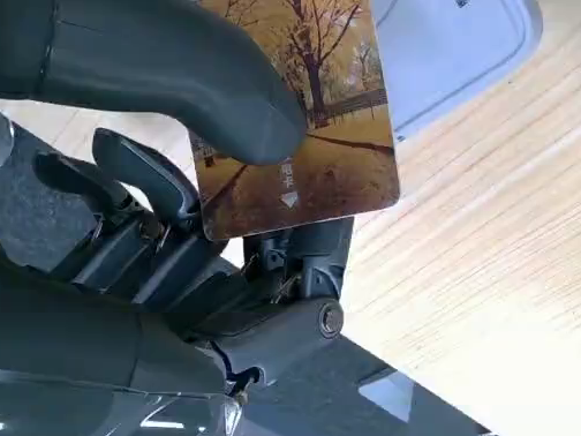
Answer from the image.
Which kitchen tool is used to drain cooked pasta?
A colander
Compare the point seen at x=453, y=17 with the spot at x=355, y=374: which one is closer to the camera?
The point seen at x=453, y=17 sits closer.
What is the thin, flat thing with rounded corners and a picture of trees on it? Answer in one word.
Card
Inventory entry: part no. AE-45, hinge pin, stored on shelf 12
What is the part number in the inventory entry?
The part number is AE-45.
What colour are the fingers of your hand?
Your fingers are black or very dark grey.
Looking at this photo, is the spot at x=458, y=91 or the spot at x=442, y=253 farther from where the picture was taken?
The spot at x=442, y=253, it's more distant.
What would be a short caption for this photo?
Robot hand holding a printed card
